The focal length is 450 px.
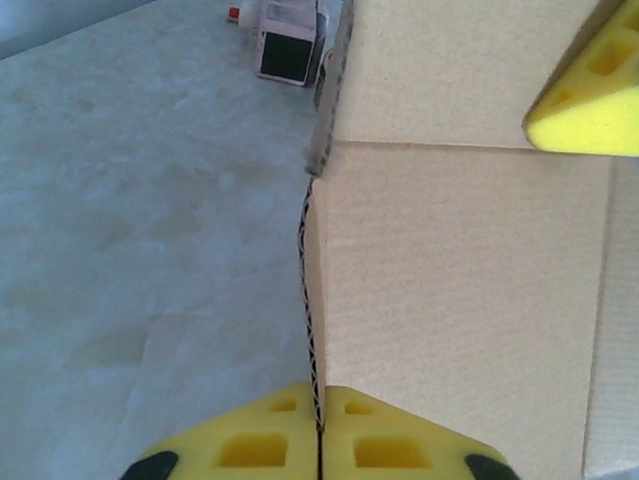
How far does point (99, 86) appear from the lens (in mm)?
365

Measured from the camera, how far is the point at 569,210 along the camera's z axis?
15.6 centimetres

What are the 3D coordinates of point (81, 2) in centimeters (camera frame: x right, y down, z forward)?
(-22.6, -22.5, 42.0)

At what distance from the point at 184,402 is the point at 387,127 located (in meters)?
0.19

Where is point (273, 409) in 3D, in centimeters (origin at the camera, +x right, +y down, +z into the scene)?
(-0.8, 3.0, 7.9)

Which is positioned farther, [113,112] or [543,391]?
[113,112]

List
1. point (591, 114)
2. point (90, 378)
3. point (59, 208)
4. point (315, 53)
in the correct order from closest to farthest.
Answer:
1. point (591, 114)
2. point (90, 378)
3. point (59, 208)
4. point (315, 53)

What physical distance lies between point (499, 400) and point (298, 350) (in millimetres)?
134

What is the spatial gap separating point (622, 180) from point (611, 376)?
0.08 m

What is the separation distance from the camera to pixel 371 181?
118 mm

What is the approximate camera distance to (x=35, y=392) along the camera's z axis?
217 mm

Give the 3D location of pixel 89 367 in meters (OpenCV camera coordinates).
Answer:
(-0.121, 0.067, 0.231)

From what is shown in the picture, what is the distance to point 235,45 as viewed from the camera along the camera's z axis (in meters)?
0.45

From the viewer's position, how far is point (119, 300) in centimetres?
25.7

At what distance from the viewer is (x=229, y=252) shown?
0.30 metres

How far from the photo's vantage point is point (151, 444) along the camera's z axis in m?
0.22

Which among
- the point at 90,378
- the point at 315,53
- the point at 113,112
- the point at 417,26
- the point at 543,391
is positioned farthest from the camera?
the point at 315,53

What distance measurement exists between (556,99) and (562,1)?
0.03 metres

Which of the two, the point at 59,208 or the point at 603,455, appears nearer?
the point at 603,455

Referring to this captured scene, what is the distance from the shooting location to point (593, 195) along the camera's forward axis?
6.32 inches

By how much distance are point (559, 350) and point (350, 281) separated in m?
0.10

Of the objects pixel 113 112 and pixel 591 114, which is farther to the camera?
pixel 113 112

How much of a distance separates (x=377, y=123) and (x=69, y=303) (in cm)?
21.7
